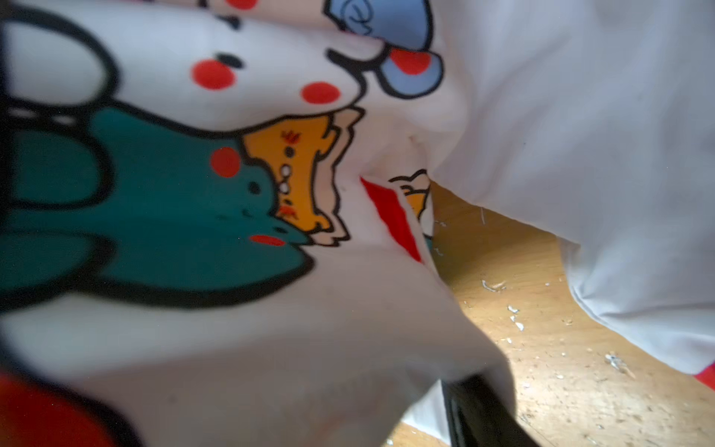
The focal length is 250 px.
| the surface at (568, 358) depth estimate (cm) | 16 |
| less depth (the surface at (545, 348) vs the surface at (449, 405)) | surface at (449, 405) |
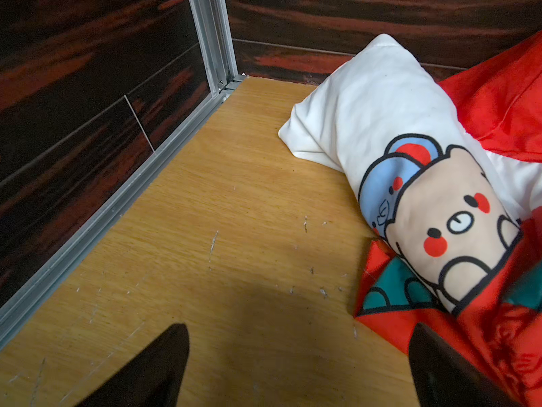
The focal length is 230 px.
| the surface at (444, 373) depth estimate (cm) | 7 |
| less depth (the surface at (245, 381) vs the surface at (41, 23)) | surface at (245, 381) |
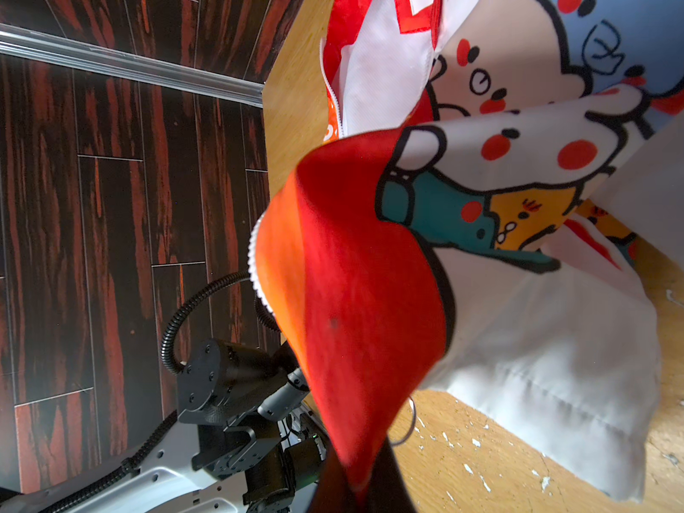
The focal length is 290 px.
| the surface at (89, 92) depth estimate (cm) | 65 |
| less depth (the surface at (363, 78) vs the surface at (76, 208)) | surface at (363, 78) |
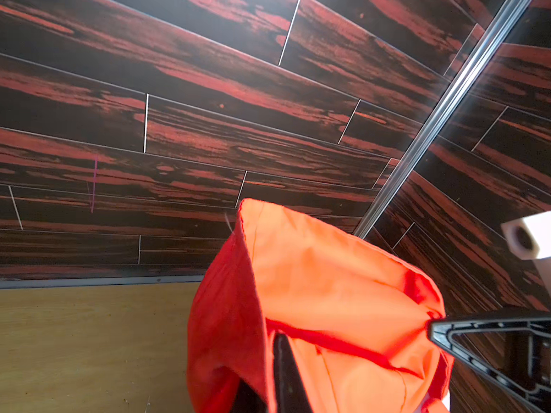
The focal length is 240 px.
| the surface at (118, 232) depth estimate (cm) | 59 |
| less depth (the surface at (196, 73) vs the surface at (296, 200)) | surface at (196, 73) |
